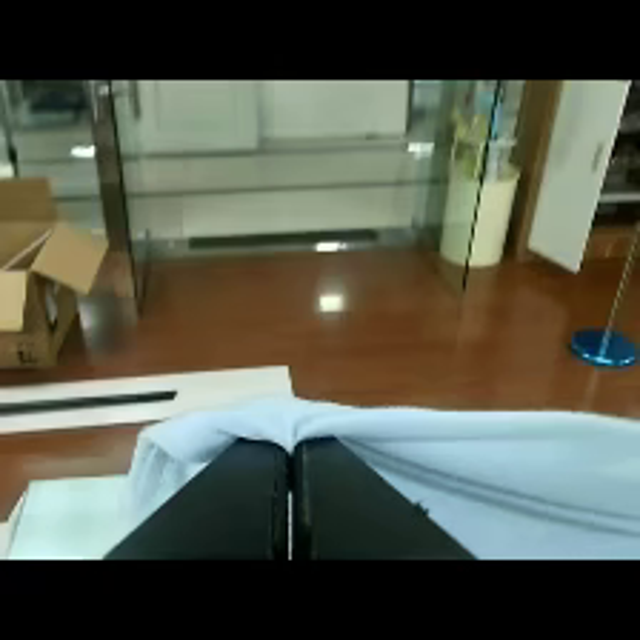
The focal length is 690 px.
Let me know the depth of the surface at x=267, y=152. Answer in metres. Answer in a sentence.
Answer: The photo places the surface at x=267, y=152 at a depth of 1.4 metres.
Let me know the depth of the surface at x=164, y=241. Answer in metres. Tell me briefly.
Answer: The depth at the surface at x=164, y=241 is 1.4 metres.
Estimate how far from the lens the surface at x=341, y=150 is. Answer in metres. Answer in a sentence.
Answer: From the viewpoint of this photo, the surface at x=341, y=150 is 1.4 metres away.
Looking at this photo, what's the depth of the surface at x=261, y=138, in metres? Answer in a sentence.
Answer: From the viewpoint of this photo, the surface at x=261, y=138 is 1.4 metres away.
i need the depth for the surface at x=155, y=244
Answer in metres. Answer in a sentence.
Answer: Along the camera's viewing axis, the surface at x=155, y=244 is 1.4 metres out.
